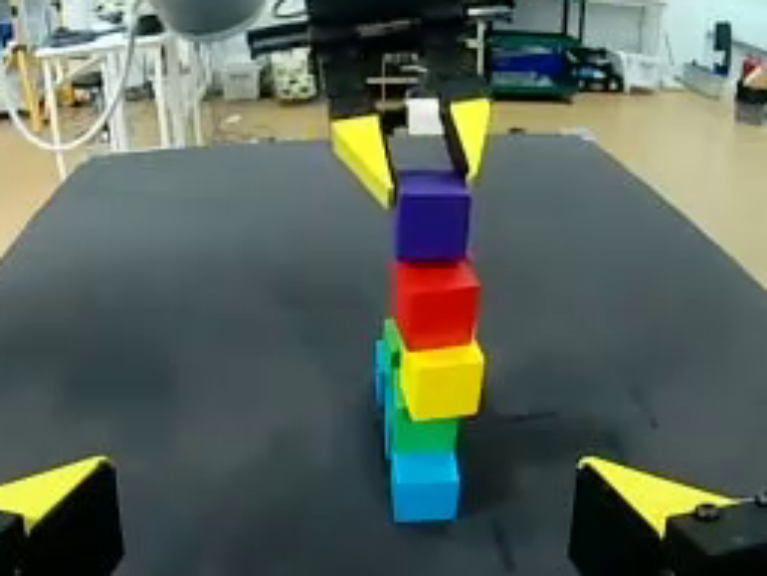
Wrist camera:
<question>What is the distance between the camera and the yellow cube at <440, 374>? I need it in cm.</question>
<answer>26.2</answer>
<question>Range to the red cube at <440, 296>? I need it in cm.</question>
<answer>25.6</answer>
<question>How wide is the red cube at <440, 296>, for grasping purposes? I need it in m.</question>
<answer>0.035</answer>
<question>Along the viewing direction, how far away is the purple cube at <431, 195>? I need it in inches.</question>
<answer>10.0</answer>
